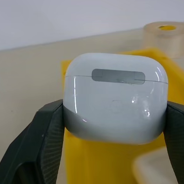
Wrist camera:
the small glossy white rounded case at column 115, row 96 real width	51 millimeters
